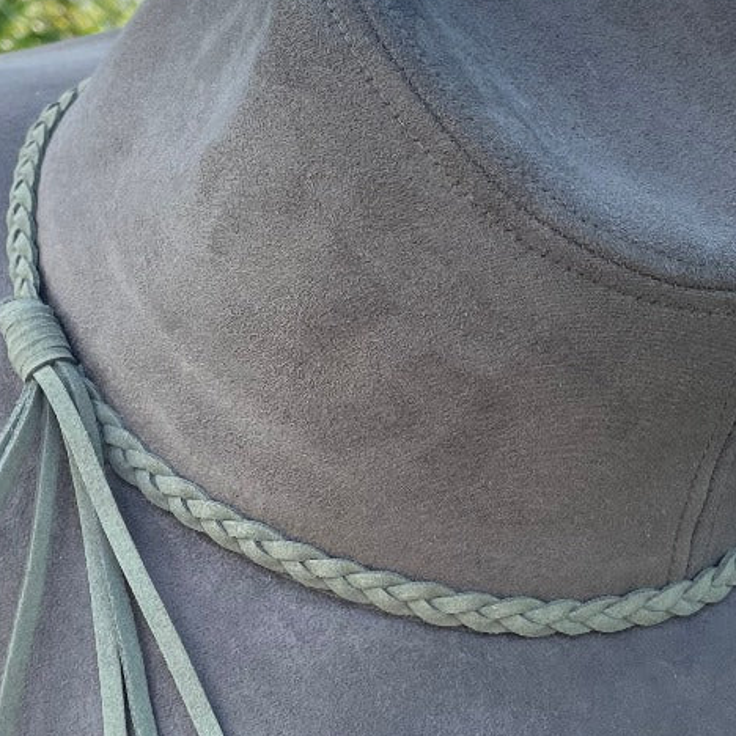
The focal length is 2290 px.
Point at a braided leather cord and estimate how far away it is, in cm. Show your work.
Position in the image: (359, 574)
Opposite edges: (14, 291), (699, 610)
Size in pixels = √((699 - 14)² + (610 - 291)²) = 756 px
Real size ≈ 17.9 cm
Distance from the camera = focal length × real size / size in pixels = 2290 × 17.9 / 756 = 54.2 cm
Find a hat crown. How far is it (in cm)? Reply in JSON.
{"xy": [464, 213], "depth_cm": 50.7}
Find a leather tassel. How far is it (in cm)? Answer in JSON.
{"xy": [107, 577], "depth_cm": 52.1}
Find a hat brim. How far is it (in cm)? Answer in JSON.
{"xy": [370, 717], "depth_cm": 52.4}
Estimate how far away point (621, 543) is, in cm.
55.8
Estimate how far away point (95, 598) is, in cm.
51.8
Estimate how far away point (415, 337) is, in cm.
51.7
